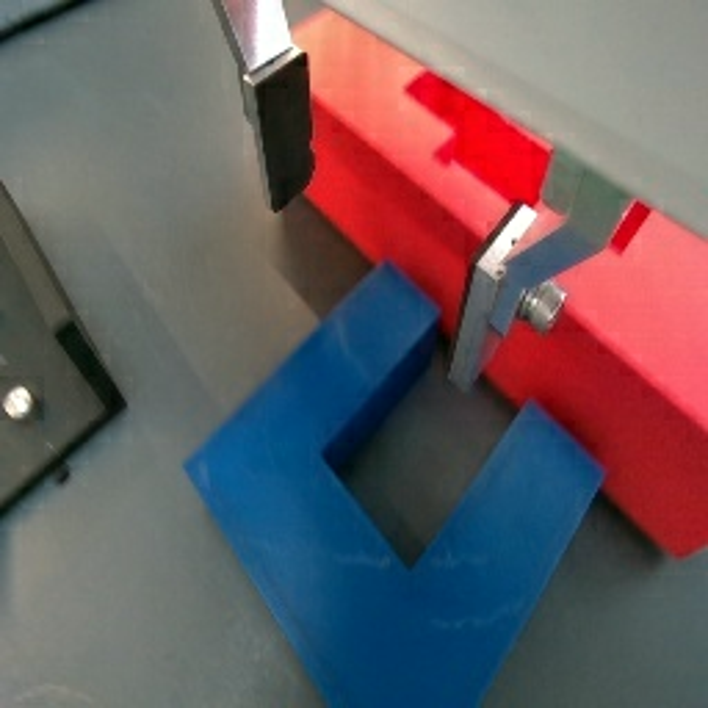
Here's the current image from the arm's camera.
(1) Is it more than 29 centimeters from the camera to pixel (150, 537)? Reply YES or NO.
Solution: NO
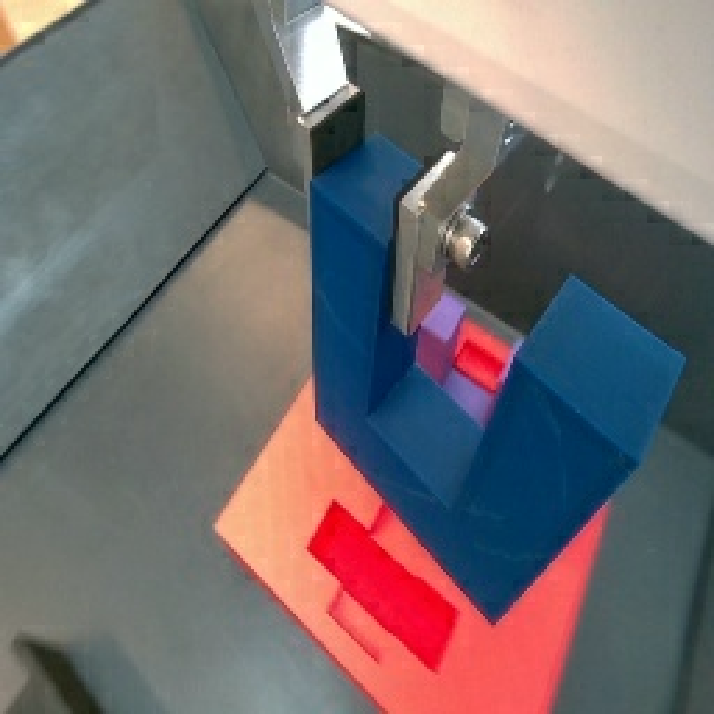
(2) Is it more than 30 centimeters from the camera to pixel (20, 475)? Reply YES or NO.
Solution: YES
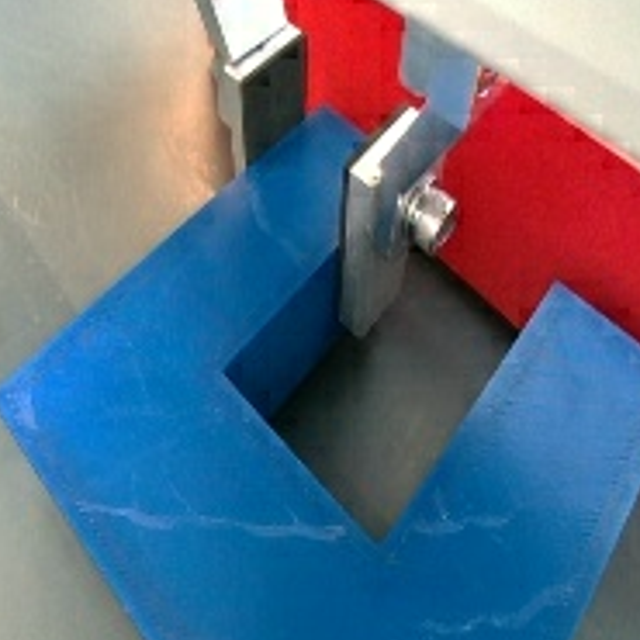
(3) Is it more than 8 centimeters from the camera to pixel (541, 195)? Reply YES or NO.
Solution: YES
